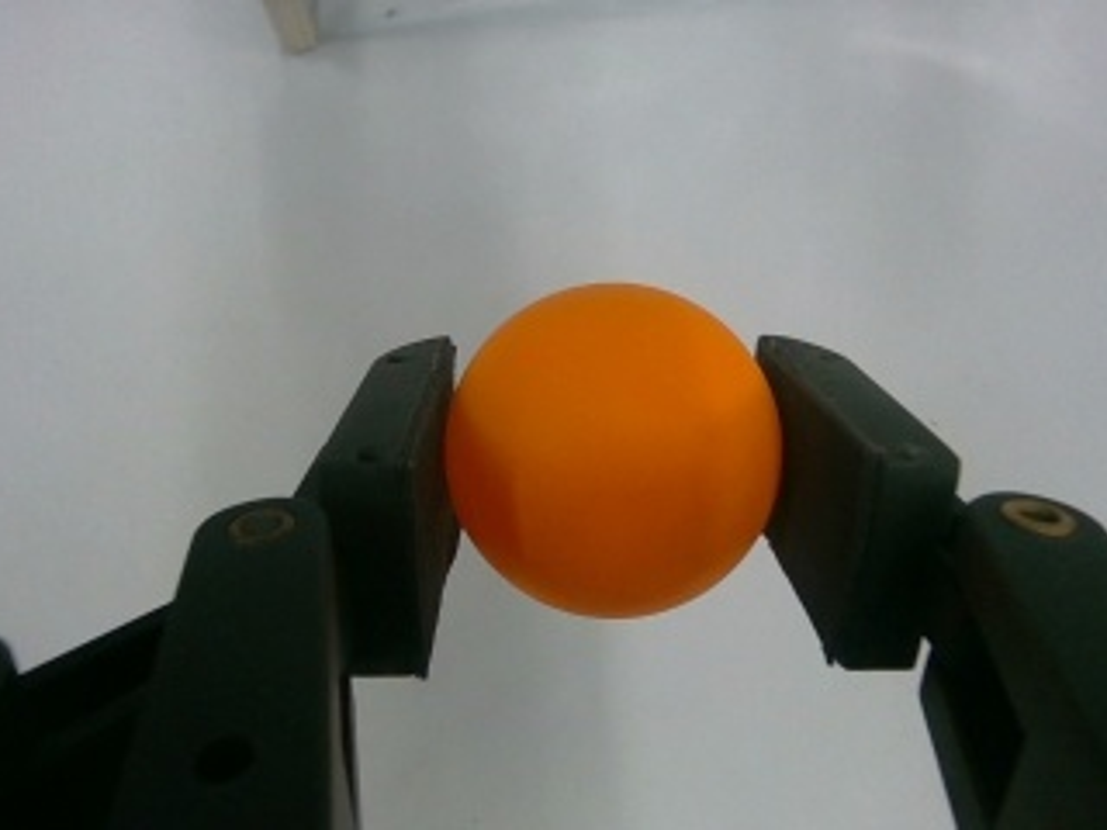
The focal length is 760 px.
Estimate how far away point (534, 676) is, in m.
0.25
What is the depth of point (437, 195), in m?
0.24
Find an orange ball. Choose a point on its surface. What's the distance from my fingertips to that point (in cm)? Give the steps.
Where the fingertips would meet: at (611, 458), depth ≈ 11.2 cm
Orange ball: at (610, 423), depth ≈ 8.2 cm
Ahead = object depth - fingertip depth = 8.2 - 11.2 = -3.0 cm
Right of the fingertips ≈ -0.2 cm
Down from the fingertips ≈ -0.6 cm
Distance = √(ahead² + right² + down²) = √((-3.0)² + (-0.2)² + (-0.6)²) = 3.1 cm
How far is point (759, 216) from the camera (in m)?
0.23
